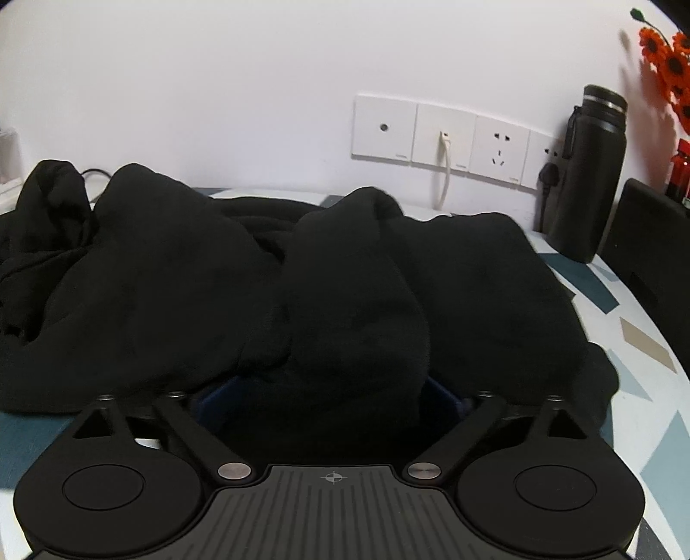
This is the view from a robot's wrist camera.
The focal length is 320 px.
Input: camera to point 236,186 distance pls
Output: ~50 cm.
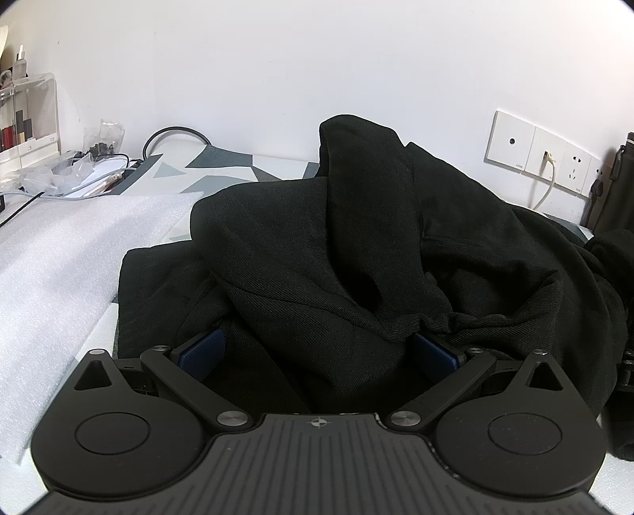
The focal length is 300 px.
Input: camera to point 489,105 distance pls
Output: ~38 cm.
